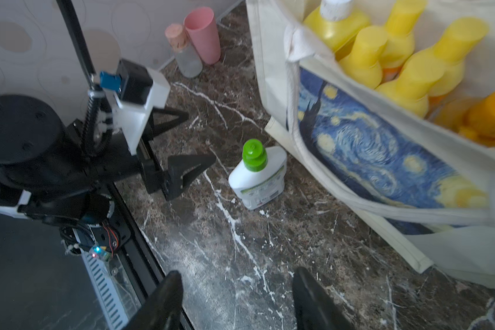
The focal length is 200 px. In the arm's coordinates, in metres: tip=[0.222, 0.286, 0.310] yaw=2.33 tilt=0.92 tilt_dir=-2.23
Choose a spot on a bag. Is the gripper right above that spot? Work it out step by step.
Bag: pixel (404, 171)
Spot straight below the gripper: (269, 270)
Error right in the picture ≈ 0.158 m
Error up in the picture ≈ 0.094 m
Picture right, in the arm's axes = (cos(yaw), sin(yaw)) = (cos(2.33), sin(2.33)) = (-0.688, 0.725)
Picture up, in the arm's axes = (-sin(yaw), cos(yaw)) = (-0.725, -0.688)
Move = error right * picture right + error up * picture up = 0.158 * (-0.688, 0.725) + 0.094 * (-0.725, -0.688) = (-0.177, 0.050) m
New position = tip + move = (0.222, 0.286) + (-0.177, 0.050) = (0.045, 0.336) m
Length of the move = sqrt((-0.177)^2 + 0.050^2) = 0.184 m
Lined up (within 0.02 m)? 0.184 >= 0.02, so no
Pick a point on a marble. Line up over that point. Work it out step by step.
Marble: pixel (237, 251)
Spot straight below the gripper: (269, 270)
Error right in the picture ≈ -0.060 m
Error up in the picture ≈ 0.030 m
Picture right, in the arm's axes = (cos(yaw), sin(yaw)) = (cos(2.33), sin(2.33)) = (-0.688, 0.725)
Picture up, in the arm's axes = (-sin(yaw), cos(yaw)) = (-0.725, -0.688)
Move = error right * picture right + error up * picture up = -0.060 * (-0.688, 0.725) + 0.030 * (-0.725, -0.688) = (0.020, -0.064) m
New position = tip + move = (0.222, 0.286) + (0.020, -0.064) = (0.242, 0.222) m
Length of the move = sqrt(0.020^2 + (-0.064)^2) = 0.067 m
Lined up before moving (within 0.02 m)? 0.067 >= 0.02, so no
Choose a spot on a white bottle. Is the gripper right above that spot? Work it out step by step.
White bottle: pixel (256, 178)
Spot straight below the gripper: (269, 270)
Error right in the picture ≈ -0.003 m
Error up in the picture ≈ 0.103 m
Picture right, in the arm's axes = (cos(yaw), sin(yaw)) = (cos(2.33), sin(2.33)) = (-0.688, 0.725)
Picture up, in the arm's axes = (-sin(yaw), cos(yaw)) = (-0.725, -0.688)
Move = error right * picture right + error up * picture up = -0.003 * (-0.688, 0.725) + 0.103 * (-0.725, -0.688) = (-0.073, -0.073) m
New position = tip + move = (0.222, 0.286) + (-0.073, -0.073) = (0.149, 0.213) m
Length of the move = sqrt((-0.073)^2 + (-0.073)^2) = 0.103 m
Lined up (within 0.02 m)? 0.103 >= 0.02, so no
